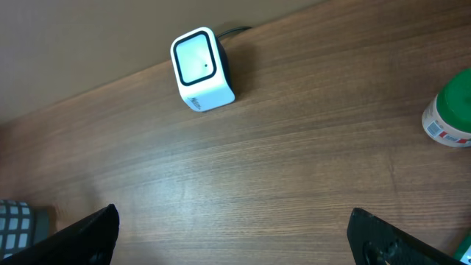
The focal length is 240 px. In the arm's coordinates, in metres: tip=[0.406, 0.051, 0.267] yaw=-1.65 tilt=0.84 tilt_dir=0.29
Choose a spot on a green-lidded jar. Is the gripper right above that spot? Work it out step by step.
Green-lidded jar: at (447, 113)
Where the gripper would land: (307, 217)
Gap right in the image ~ 0.158 m
Gap up in the image ~ 0.104 m
Image right, in the arm's axes = (cos(yaw), sin(yaw)) = (cos(-1.65), sin(-1.65)) = (-0.079, -0.997)
Image up, in the arm's axes = (-sin(yaw), cos(yaw)) = (0.997, -0.079)
Move = gap right * image right + gap up * image up = 0.158 * (-0.079, -0.997) + 0.104 * (0.997, -0.079) = (0.091, -0.166) m
Target = tip + move = (0.406, 0.051) + (0.091, -0.166) = (0.497, -0.115) m
Length of the move = sqrt(0.091**2 + (-0.166)**2) = 0.189 m
Lined up (within 0.02 m)? 0.189 >= 0.02, so no
